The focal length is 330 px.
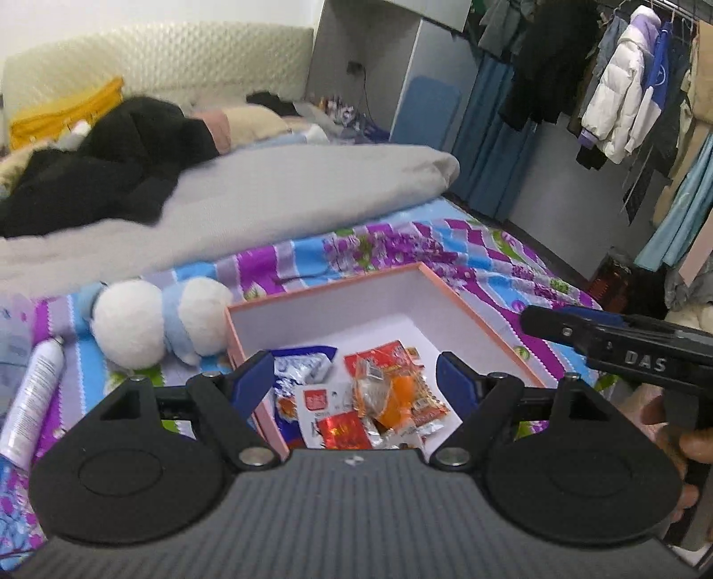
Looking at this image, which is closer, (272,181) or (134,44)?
(272,181)

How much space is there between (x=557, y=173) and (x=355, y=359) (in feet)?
7.240

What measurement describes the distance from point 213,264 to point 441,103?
1.596 m

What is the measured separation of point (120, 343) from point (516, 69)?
1.596 m

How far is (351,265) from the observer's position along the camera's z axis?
0.691 metres

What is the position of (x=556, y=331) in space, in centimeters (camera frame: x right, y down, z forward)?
(11.5, 3.0, 16.5)

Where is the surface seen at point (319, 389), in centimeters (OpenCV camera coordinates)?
(-4.3, 13.3, 38.7)

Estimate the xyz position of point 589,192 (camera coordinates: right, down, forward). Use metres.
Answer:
(1.571, -0.583, 1.783)

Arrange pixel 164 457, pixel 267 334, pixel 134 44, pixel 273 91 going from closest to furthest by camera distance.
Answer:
pixel 164 457, pixel 267 334, pixel 134 44, pixel 273 91

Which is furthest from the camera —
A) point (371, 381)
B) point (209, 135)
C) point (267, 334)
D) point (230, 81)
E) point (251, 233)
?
point (230, 81)

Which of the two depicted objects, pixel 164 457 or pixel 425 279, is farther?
pixel 425 279

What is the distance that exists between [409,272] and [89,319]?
1.726 ft

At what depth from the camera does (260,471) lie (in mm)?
56

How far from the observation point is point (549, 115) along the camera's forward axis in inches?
48.64

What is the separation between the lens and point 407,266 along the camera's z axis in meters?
0.549

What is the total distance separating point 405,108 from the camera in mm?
1793

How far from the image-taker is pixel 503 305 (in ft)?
2.293

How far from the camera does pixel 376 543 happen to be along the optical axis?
0.038m

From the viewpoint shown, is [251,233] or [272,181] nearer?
[251,233]

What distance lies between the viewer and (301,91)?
1.809 meters

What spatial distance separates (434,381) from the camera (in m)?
0.508

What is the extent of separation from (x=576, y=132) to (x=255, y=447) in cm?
170.0

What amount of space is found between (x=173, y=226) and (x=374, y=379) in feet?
1.631
